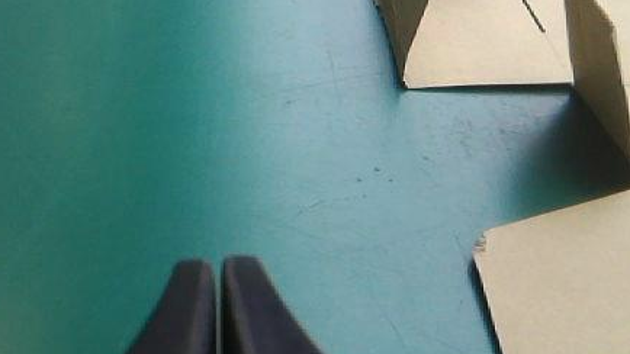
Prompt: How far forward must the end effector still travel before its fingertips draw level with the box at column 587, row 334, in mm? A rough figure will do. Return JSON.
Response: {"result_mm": 154}

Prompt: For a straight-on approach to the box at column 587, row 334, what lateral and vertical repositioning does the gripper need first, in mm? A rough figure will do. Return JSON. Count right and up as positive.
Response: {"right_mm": 160, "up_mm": -122}

